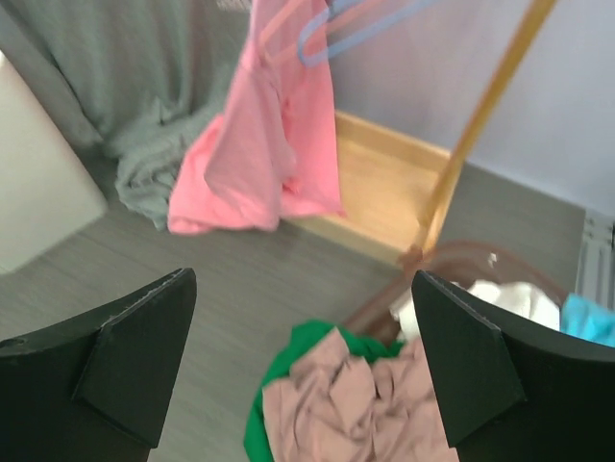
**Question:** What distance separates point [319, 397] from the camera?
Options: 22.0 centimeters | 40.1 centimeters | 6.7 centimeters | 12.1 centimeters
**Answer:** 40.1 centimeters

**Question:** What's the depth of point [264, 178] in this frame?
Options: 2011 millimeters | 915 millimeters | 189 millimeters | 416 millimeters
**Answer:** 416 millimeters

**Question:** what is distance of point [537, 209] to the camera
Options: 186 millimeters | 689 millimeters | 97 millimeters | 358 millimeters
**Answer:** 689 millimeters

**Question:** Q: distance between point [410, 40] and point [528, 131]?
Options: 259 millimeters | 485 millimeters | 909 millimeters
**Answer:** 259 millimeters

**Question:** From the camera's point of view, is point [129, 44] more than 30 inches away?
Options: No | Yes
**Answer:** No

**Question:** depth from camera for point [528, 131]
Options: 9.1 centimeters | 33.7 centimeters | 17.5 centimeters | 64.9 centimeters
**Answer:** 64.9 centimeters

